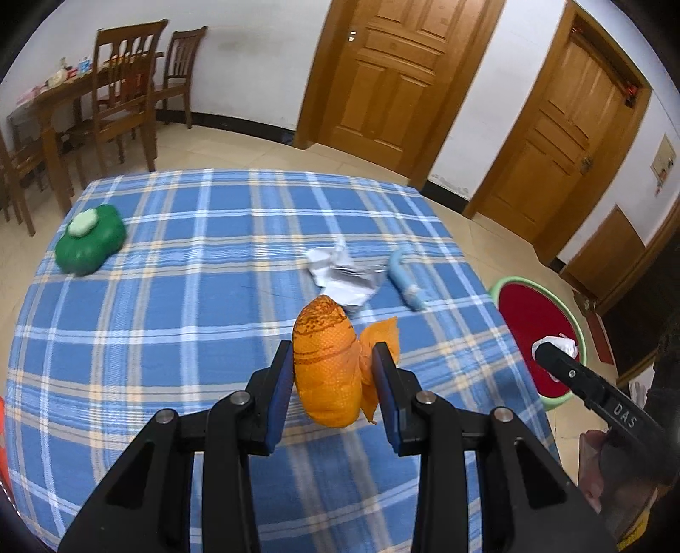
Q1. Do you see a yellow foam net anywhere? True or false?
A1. false

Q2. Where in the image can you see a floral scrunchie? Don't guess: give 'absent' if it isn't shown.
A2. absent

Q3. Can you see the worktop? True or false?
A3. true

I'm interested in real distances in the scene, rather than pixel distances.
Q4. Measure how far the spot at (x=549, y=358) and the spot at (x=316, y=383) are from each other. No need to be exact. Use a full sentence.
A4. The distance separating the spot at (x=549, y=358) and the spot at (x=316, y=383) is roughly 17 cm.

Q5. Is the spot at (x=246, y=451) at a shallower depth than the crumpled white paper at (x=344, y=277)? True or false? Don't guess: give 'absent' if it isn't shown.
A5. true

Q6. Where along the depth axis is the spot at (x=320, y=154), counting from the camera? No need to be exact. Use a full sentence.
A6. The spot at (x=320, y=154) appears at a camera distance of 174 cm.

